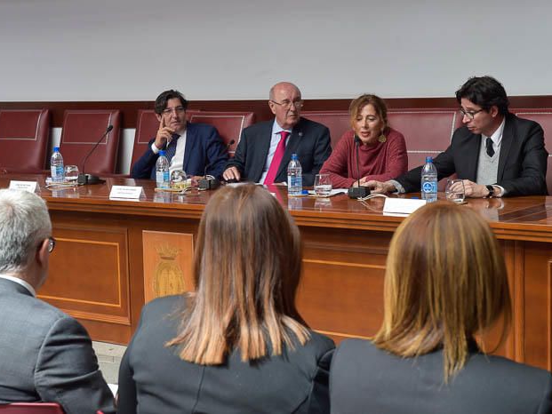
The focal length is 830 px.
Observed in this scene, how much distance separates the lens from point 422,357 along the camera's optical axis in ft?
4.27

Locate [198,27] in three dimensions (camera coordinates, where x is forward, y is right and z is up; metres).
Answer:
(5.90, -0.55, 1.28)

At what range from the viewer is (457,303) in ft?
4.20

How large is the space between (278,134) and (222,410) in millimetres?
3434

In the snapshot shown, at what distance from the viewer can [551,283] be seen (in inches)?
105

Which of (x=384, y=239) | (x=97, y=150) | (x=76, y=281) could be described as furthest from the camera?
(x=97, y=150)

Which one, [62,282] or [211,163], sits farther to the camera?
[211,163]

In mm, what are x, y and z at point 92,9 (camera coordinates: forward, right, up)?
(6279, -1396, 1501)

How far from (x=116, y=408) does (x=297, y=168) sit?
93.7 inches

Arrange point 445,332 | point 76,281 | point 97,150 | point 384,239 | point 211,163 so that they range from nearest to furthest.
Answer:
1. point 445,332
2. point 384,239
3. point 76,281
4. point 211,163
5. point 97,150

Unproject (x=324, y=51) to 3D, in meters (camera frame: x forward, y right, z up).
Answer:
(5.47, 0.32, 1.02)

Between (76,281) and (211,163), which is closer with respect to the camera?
(76,281)

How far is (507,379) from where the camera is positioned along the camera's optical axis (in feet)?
4.08

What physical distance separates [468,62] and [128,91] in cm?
256

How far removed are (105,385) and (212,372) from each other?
0.29m

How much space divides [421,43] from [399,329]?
4.08 metres

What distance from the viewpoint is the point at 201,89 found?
592 cm

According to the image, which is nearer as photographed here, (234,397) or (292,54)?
(234,397)

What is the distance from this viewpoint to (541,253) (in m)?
2.70

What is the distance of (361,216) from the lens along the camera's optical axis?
3.00 meters

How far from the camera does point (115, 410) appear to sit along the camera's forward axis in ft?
5.31

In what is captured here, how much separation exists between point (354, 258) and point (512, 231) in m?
0.64

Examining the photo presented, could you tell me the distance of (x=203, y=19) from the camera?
232 inches
